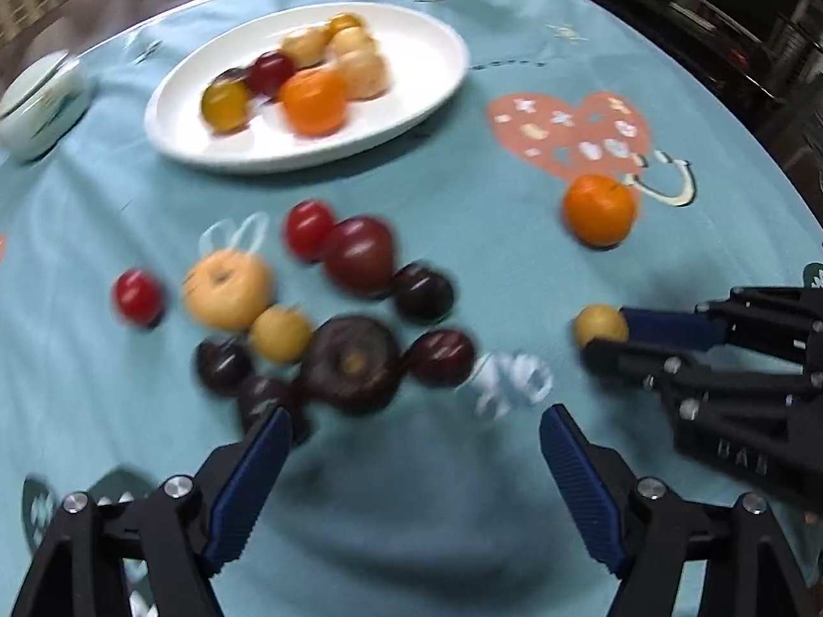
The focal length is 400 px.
I'm about to grab the big wrinkled dark fruit at column 351, row 370. How wide is it?
The big wrinkled dark fruit at column 351, row 370: about 42 mm.
Which one's further back, the red tomato at column 309, row 222 or the white oval plate?
The white oval plate, by depth.
Does the orange at column 600, row 207 or the big wrinkled dark fruit at column 351, row 370 sit farther from the camera?
I'd go with the orange.
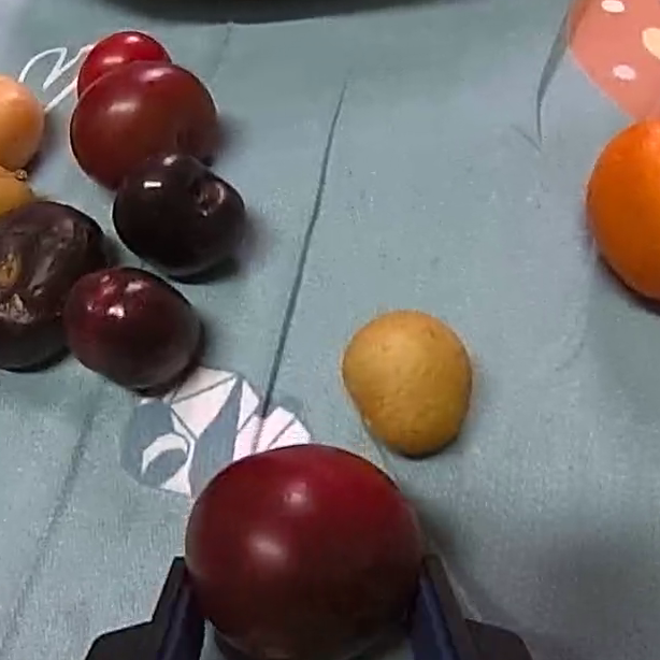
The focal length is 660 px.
I'm about to grab the small yellow fruit at column 405, row 363. How wide is it?
The small yellow fruit at column 405, row 363: about 24 mm.
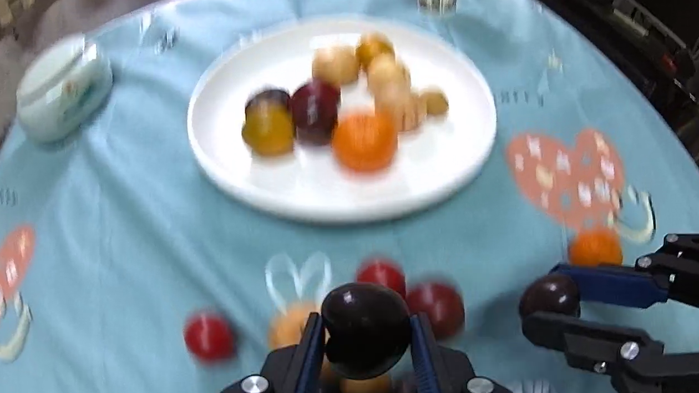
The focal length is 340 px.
I'm about to grab the large dark fruit at column 364, row 317. How wide is it?
The large dark fruit at column 364, row 317: about 28 mm.
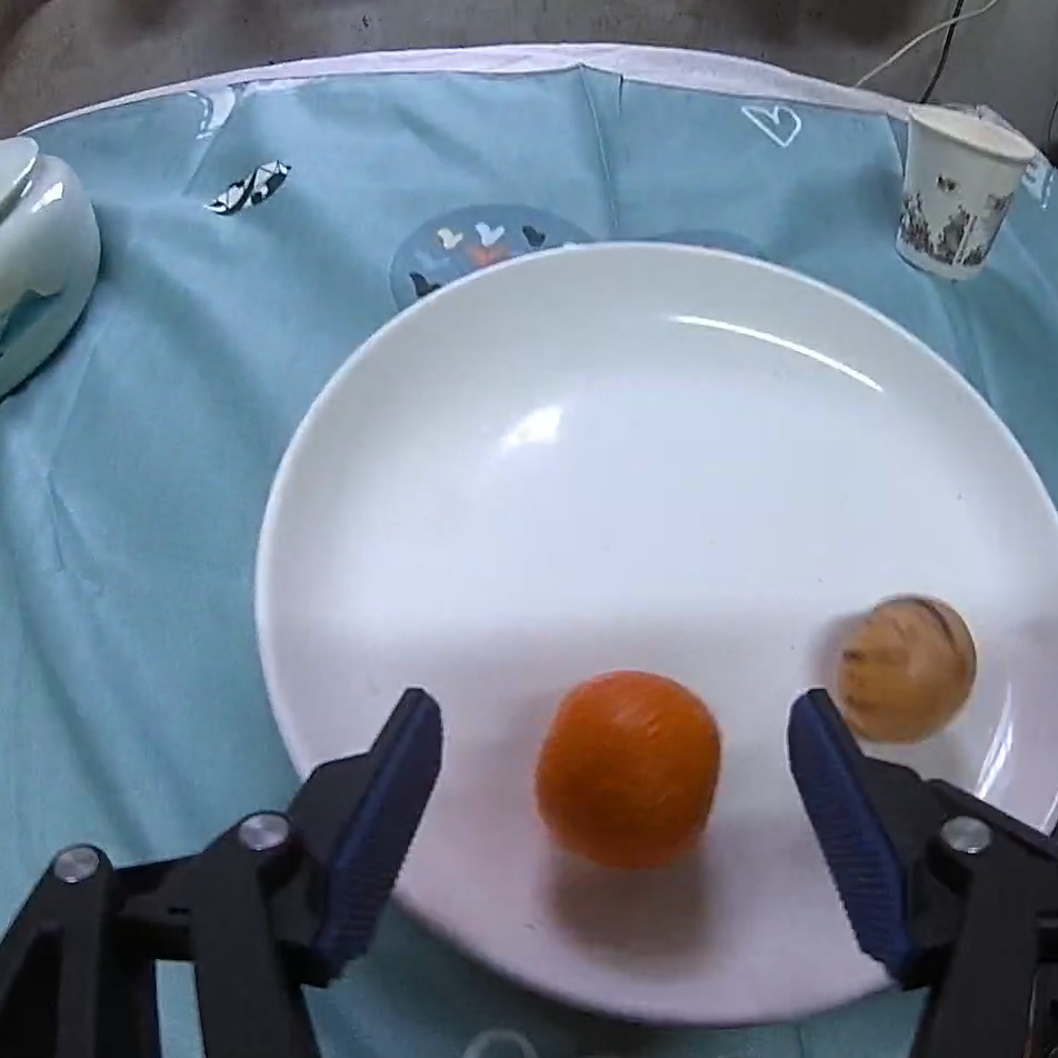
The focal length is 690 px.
I'm about to grab the orange fruit at column 627, row 762. How wide is it?
The orange fruit at column 627, row 762: about 39 mm.
